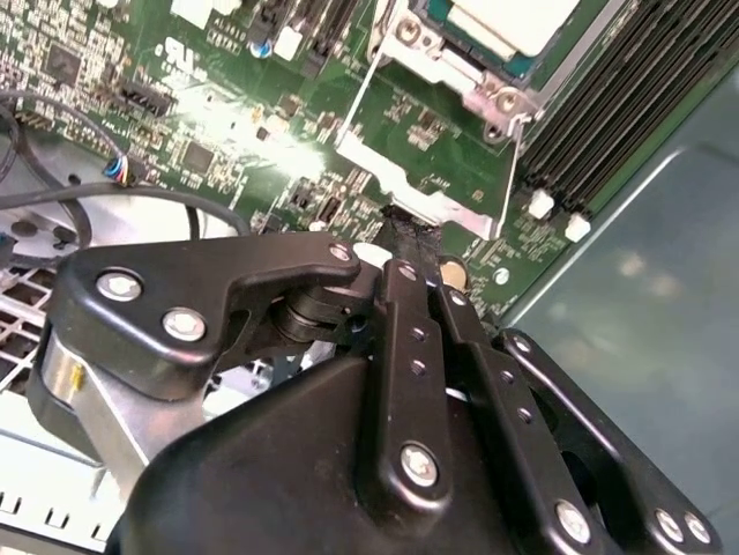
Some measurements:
Where along the depth axis is the cpu cover at (408,186), counting from the camera?

~198 mm

I'd like to know which is nearer the camera: pixel (663,439) or pixel (89,518).

Pixel (663,439)

Depth reading at pixel (367,205)?

~204 mm

Pixel (367,205) is how far from the cpu cover at (408,186)?

~20 mm

Which of pixel (510,202) or pixel (69,315) is the shorter distance from the camera?

Pixel (69,315)

Tell me if pixel (497,250) is beyond 480 mm from the camera.

No

